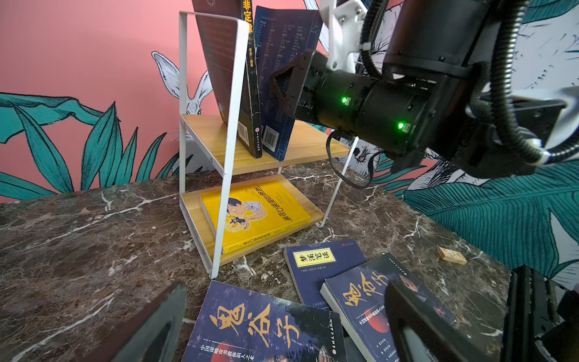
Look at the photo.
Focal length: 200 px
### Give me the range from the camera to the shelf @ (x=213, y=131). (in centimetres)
34.6 centimetres

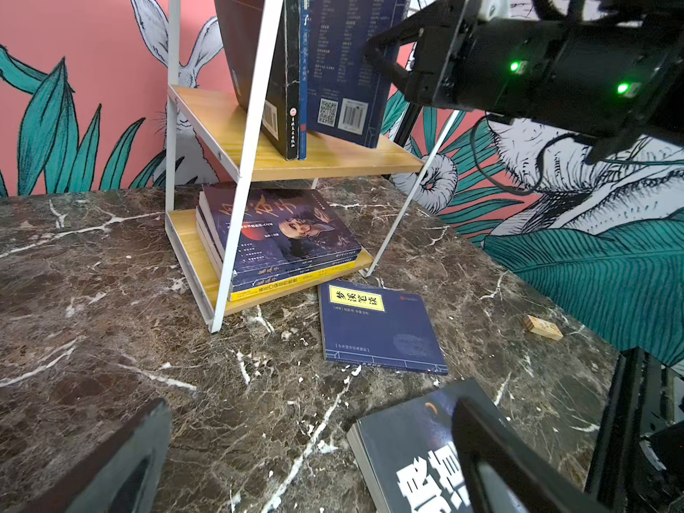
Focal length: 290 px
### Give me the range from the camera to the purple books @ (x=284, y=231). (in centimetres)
41.2 centimetres

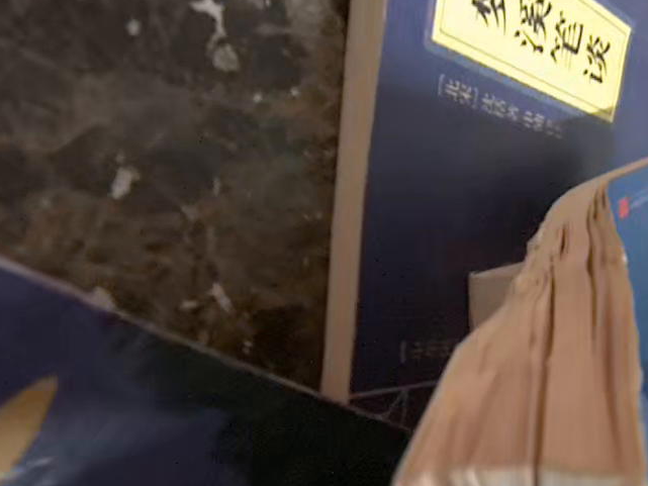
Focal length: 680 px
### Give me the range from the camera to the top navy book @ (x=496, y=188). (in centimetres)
18.4 centimetres

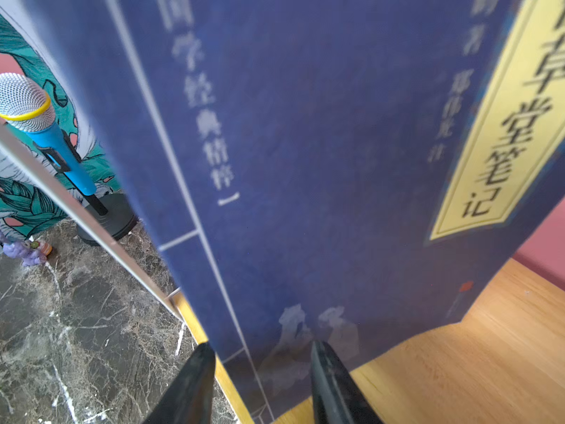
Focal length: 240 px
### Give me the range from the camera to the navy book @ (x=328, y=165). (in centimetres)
5.9 centimetres

